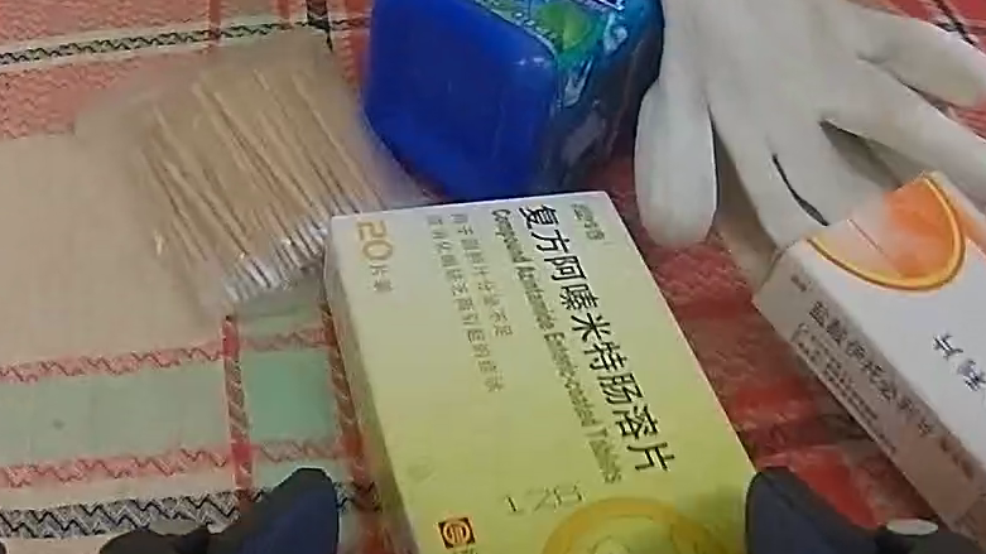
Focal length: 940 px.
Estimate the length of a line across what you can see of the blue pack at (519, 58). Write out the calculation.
Real size ≈ 7.4 cm
Endpoints: (364, 69), (660, 49)
Apparent size = sqrt((660 - 364)^2 + (69 - 49)^2) = 297 px
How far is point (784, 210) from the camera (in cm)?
24.3
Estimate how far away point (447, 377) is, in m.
0.17
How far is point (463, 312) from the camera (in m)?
0.18
